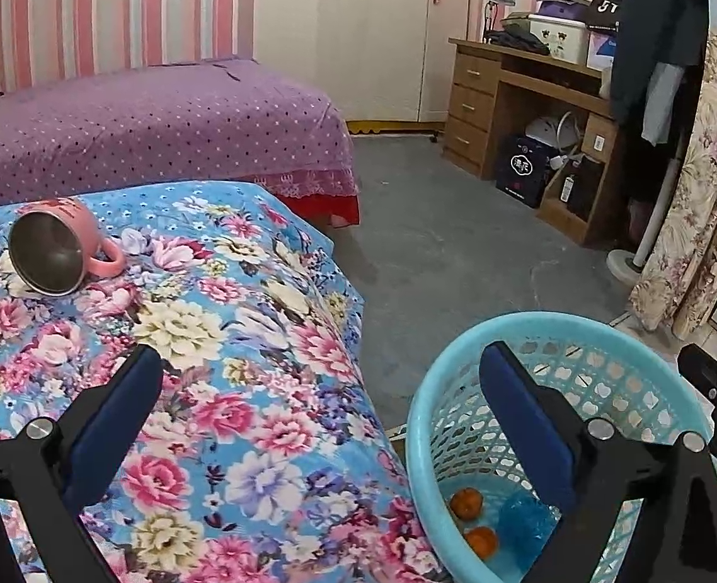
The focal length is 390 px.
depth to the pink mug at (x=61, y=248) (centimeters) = 27.6
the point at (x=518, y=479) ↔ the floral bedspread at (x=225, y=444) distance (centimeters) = 35.1
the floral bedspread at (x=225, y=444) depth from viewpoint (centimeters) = 19.1
